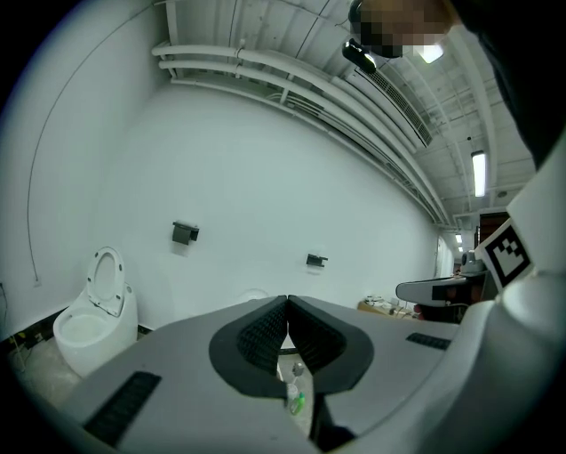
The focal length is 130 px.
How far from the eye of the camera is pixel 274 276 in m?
1.106

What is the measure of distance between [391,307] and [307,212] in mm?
1479

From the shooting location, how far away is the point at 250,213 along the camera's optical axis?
1068 millimetres

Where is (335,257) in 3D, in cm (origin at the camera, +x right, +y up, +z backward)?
(53.7, -31.5, -130.9)

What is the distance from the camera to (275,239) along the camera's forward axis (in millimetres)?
1122

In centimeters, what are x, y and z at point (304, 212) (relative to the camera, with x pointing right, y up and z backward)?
(19.5, 13.5, -121.8)

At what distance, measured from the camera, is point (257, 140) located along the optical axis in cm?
110.8

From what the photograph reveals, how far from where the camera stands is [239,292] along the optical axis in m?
1.009

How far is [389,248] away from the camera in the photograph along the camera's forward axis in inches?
64.11

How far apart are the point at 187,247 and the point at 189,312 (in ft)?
1.787

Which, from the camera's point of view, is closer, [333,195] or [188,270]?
[188,270]

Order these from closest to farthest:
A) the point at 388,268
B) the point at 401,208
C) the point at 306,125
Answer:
the point at 306,125 < the point at 388,268 < the point at 401,208

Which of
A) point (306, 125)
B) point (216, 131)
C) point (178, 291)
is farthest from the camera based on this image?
point (306, 125)

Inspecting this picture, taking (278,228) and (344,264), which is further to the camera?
(344,264)

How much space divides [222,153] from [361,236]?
1656mm

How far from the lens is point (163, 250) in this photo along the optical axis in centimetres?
83.8

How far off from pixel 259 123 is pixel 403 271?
298.7 centimetres

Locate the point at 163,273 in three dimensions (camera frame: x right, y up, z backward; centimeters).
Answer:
(-94.6, -36.3, -82.6)

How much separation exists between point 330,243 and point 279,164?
2.956ft

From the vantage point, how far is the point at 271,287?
3.589 ft

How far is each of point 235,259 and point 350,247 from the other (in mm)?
1170

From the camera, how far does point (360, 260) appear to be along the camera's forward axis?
1420mm

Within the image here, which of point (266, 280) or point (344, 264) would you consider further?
point (344, 264)
